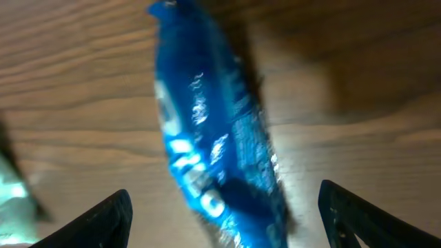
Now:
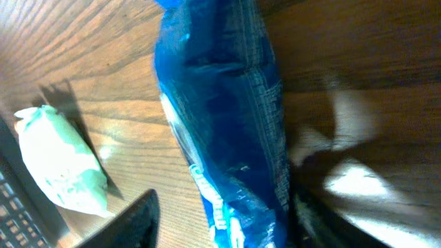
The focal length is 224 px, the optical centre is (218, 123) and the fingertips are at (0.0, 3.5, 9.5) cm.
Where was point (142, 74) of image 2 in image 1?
[101, 113]
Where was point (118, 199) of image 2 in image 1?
[48, 224]
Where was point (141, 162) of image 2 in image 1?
[85, 183]
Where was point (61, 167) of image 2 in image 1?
out of view
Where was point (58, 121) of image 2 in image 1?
out of view
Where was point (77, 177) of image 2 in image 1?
[1, 207]
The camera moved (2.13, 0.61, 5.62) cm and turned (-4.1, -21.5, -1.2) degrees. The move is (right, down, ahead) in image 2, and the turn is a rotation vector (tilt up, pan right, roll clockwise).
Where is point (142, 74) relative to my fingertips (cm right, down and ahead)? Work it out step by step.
Same point in image 1: (101, 113)
Lens distortion: small
Without the rotation = (101, 113) rotated by (4.1, 21.5, 1.2) degrees = (194, 97)
Shift in x = 194 - 142 = 52 px
Pixels from centre = 194 - 218 = -24 px
Depth = (focal length · move right - pixels from centre · move ahead) / shift = (224 · 2.13 - (-24) · 5.62) / 52 = (477.12 - (-134.88)) / 52 = 612 / 52 = 11.8 cm
Right of the camera = (x - centre x) · depth / focal length = (142 - 218) · 11.8 / 224 = -4.0 cm
Down from the camera = (y - centre y) · depth / focal length = (74 - 123) · 11.8 / 224 = -2.6 cm
From the fingertips = (right, down, depth) - fingertips = (-4.0, -2.6, 11.8) - (0.0, 3.5, 9.5) = (-4.0, -6.1, 2.3) cm
Is that point where the fingertips would close? no
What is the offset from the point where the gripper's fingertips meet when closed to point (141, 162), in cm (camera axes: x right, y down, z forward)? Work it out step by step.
Same point in image 1: (85, 183)
Lens distortion: small
Without the rotation = (85, 183) rotated by (4.1, 21.5, 1.2) degrees = (182, 158)
Shift in x = 182 - 141 = 41 px
Pixels from centre = 182 - 218 = -36 px
Depth = (focal length · move right - pixels from centre · move ahead) / shift = (224 · 2.13 - (-36) · 5.62) / 41 = (477.12 - (-202.32)) / 41 = 679.44 / 41 = 16.6 cm
Right of the camera = (x - centre x) · depth / focal length = (141 - 218) · 16.6 / 224 = -5.7 cm
Down from the camera = (y - centre y) · depth / focal length = (162 - 123) · 16.6 / 224 = 2.9 cm
From the fingertips = (right, down, depth) - fingertips = (-5.7, 2.9, 16.6) - (0.0, 3.5, 9.5) = (-5.7, -0.6, 7.1) cm
Is that point where the fingertips would close? no
